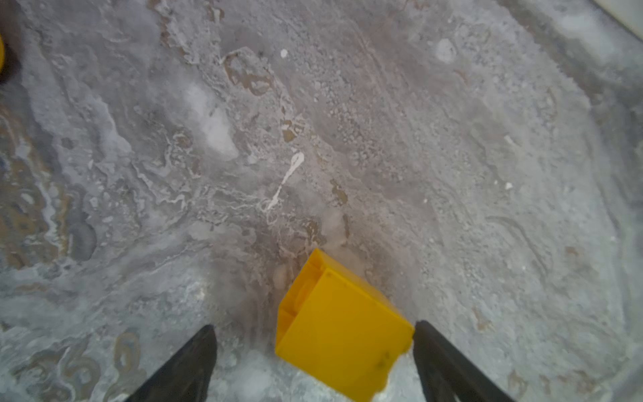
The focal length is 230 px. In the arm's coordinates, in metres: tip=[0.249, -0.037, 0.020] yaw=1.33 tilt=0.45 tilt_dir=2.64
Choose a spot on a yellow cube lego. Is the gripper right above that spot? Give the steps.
Yellow cube lego: pixel (345, 335)
Spot straight below the gripper: (313, 338)
Gap right in the picture ≈ 0.009 m
Gap up in the picture ≈ 0.010 m
Picture right, in the arm's axes = (cos(yaw), sin(yaw)) = (cos(1.33), sin(1.33)) = (0.238, 0.971)
Picture up, in the arm's axes = (-sin(yaw), cos(yaw)) = (-0.971, 0.238)
Move = gap right × picture right + gap up × picture up = 0.009 × (0.238, 0.971) + 0.010 × (-0.971, 0.238) = (-0.008, 0.011) m
Goal = tip + move = (0.249, -0.037) + (-0.008, 0.011) = (0.241, -0.026) m
Length of the move = √((-0.008)² + 0.011²) = 0.014 m
Lined up (within 0.02 m)? 0.014 < 0.02, so yes
